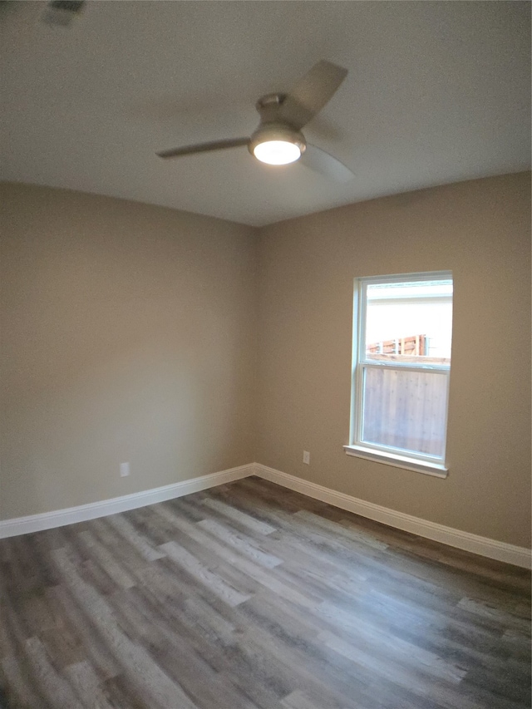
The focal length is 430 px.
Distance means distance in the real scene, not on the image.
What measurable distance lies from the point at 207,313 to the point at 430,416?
7.14 feet

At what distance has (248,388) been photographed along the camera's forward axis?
4.50 meters

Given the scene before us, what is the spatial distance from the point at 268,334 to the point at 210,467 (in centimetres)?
144

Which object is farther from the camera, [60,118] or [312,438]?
[312,438]

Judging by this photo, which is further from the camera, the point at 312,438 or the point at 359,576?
the point at 312,438

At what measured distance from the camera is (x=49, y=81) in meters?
1.79

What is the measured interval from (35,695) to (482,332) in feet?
10.1

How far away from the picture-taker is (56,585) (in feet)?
8.36

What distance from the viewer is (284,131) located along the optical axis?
5.75ft

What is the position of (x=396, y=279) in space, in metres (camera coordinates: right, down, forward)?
(1.04, -0.60, 3.42)

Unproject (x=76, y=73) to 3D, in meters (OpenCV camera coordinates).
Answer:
(-0.77, -1.14, 1.74)

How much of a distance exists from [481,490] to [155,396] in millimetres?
2655

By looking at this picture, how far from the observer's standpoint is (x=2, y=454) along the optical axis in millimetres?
3080

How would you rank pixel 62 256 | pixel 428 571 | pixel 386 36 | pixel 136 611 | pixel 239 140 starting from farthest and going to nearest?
pixel 62 256
pixel 428 571
pixel 136 611
pixel 239 140
pixel 386 36

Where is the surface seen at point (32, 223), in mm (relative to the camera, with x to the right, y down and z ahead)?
(-1703, -959, 3139)

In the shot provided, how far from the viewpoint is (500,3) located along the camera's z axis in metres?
1.35

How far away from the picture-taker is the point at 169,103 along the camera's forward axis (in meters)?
1.96

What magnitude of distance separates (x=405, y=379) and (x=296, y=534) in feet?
4.81

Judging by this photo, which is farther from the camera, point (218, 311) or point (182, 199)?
point (218, 311)

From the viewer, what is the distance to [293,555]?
294 cm

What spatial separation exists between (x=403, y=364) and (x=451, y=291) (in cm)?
66

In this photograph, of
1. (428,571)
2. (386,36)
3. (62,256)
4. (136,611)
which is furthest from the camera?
(62,256)

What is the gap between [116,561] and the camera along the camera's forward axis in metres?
2.82
